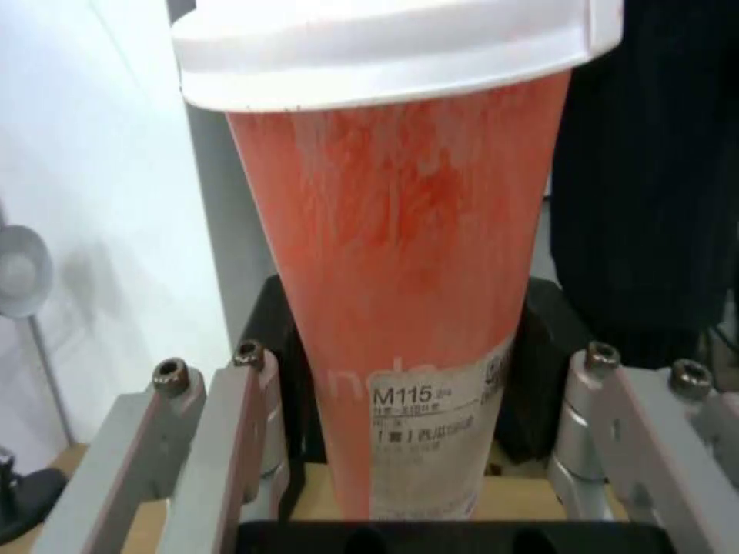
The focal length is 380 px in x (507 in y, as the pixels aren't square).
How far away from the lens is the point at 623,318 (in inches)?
34.48

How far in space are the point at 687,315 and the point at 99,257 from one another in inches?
50.89

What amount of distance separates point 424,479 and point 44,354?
1157mm

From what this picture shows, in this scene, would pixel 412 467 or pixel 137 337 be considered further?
pixel 137 337

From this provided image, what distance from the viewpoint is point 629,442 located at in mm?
71

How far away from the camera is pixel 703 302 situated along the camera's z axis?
804mm

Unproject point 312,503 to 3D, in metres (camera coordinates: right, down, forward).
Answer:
(-0.109, 0.315, 0.698)

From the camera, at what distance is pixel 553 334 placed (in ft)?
0.30

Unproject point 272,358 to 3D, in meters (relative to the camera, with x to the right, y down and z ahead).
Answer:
(-0.024, 0.014, 0.089)

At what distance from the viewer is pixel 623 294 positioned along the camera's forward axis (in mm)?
861

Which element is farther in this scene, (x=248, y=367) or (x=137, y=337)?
(x=137, y=337)

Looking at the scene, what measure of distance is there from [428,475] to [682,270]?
0.95 m

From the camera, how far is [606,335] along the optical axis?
89.9cm

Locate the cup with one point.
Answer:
(401, 293)

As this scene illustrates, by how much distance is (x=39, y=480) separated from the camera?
812mm

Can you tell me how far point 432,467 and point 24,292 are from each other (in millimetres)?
825

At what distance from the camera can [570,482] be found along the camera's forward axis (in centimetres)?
9.0

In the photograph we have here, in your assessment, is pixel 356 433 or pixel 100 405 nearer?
pixel 356 433
